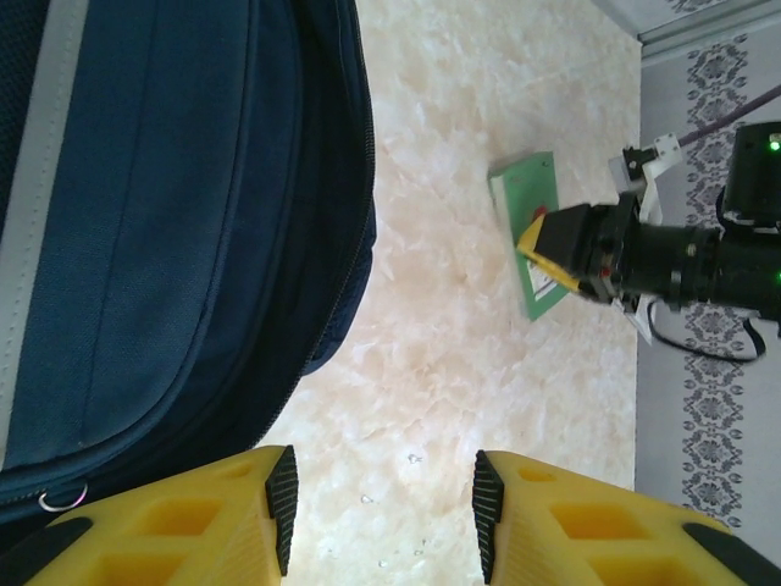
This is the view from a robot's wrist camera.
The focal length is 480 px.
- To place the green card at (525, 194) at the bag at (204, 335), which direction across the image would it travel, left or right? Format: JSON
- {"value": "left"}
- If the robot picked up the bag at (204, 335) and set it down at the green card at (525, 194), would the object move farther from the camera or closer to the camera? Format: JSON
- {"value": "farther"}
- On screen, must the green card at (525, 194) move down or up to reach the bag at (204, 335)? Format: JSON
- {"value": "down"}
